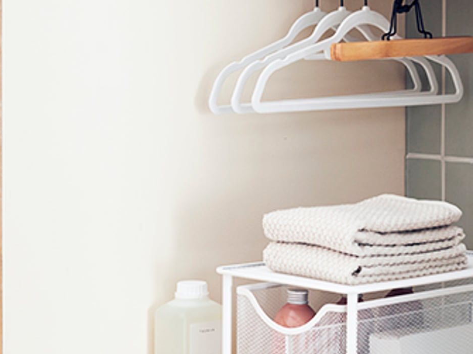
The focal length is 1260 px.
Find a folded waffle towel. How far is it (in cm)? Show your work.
Position in the image: (360, 266)
Edges: (265, 262), (465, 266)
Size in the image = √((465 - 265)² + (266 - 262)²) = 200 px
Actual size ≈ 35.4 cm
Depth = focal length × actual size / size in the image = 1260 × 35.4 / 200 = 223.0 cm
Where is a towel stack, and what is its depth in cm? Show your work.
Position in the image: (366, 239)
Edges: (269, 243), (463, 238)
Size in the image = √((463 - 269)² + (243 - 238)²) = 194 px
Actual size ≈ 34.5 cm
Depth = focal length × actual size / size in the image = 1260 × 34.5 / 194 = 224.1 cm
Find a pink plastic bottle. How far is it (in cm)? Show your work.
Position in the image: (295, 309)
Edges: (285, 326), (306, 290)
Size in the image = √((306 - 285)² + (326 - 290)²) = 42 px
Actual size ≈ 7.6 cm
Depth = focal length × actual size / size in the image = 1260 × 7.6 / 42 = 228.0 cm
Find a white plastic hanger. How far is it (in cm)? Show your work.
Position in the image: (353, 99)
Edges: (258, 81), (459, 75)
Size in the image = √((459 - 258)² + (81 - 75)²) = 201 px
Actual size ≈ 39.2 cm
Depth = focal length × actual size / size in the image = 1260 × 39.2 / 201 = 245.7 cm
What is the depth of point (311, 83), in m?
2.65
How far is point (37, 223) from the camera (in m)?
2.33
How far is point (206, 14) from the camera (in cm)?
249.2
